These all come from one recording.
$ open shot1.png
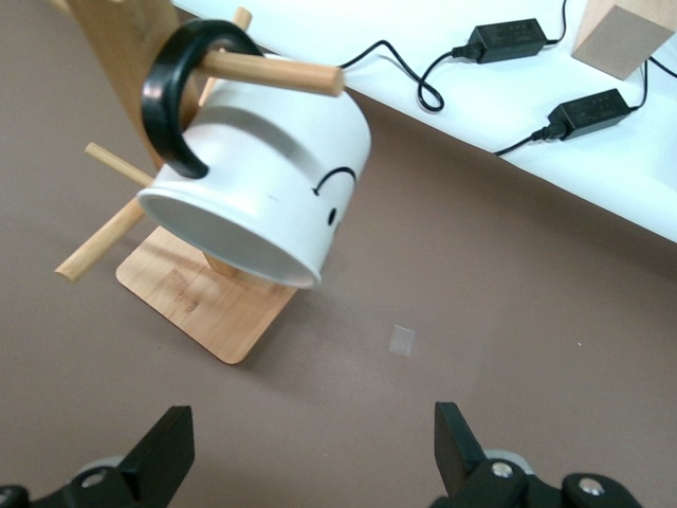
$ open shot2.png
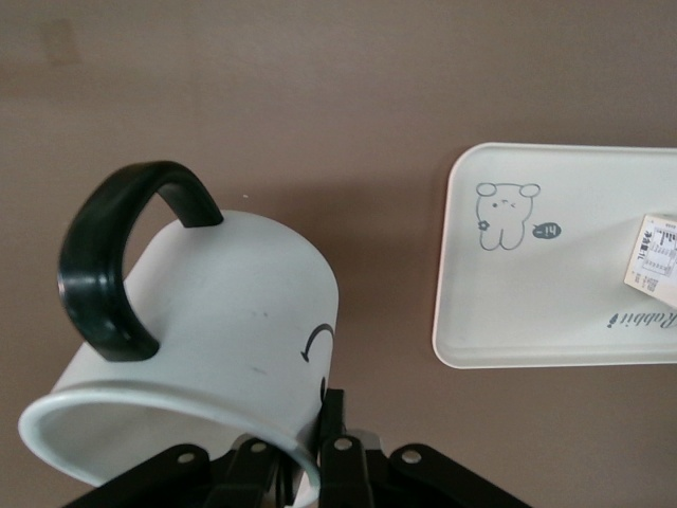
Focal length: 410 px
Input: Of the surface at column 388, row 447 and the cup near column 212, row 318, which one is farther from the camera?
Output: The surface at column 388, row 447
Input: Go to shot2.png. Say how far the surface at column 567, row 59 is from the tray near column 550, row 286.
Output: 20.3 cm
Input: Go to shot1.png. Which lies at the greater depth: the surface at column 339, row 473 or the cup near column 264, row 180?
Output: The surface at column 339, row 473
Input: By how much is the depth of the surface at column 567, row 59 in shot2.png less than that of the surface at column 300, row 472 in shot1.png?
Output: 5.5 cm
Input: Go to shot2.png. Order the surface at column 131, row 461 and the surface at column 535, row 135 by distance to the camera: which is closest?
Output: The surface at column 131, row 461
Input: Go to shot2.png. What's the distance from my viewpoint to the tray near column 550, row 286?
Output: 40.0 cm
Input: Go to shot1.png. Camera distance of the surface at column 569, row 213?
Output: 53.4 cm
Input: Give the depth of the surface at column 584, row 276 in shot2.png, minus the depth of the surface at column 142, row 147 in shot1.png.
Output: -7.5 cm
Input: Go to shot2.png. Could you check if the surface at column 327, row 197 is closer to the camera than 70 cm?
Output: Yes
